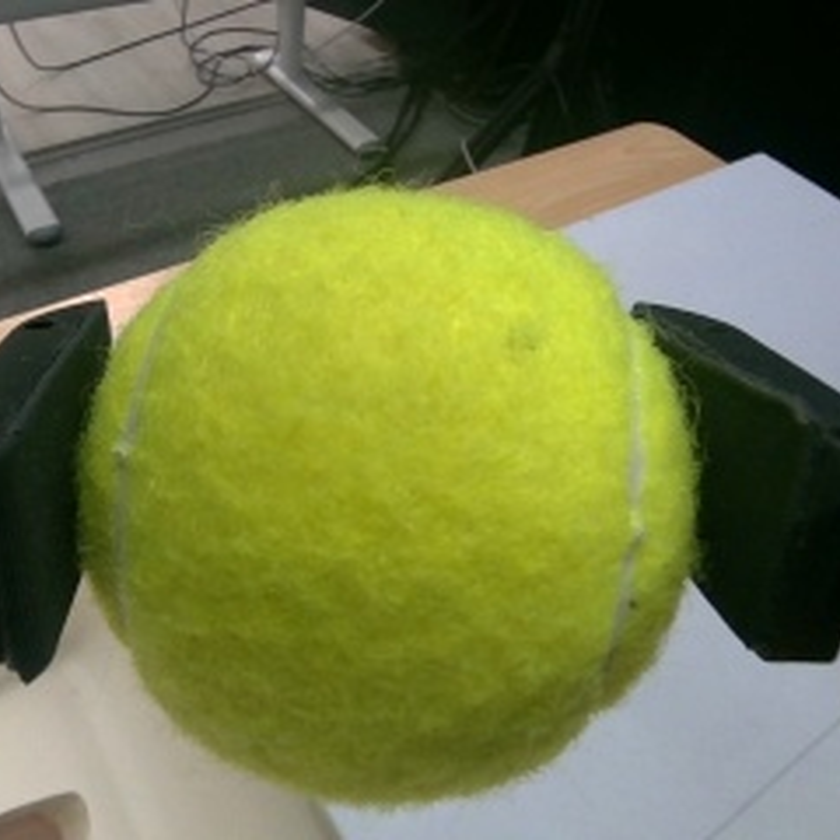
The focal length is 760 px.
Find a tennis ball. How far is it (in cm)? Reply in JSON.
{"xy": [386, 481], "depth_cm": 7.1}
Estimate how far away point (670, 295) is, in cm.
47.3
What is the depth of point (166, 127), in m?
1.88
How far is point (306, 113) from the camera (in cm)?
197.1
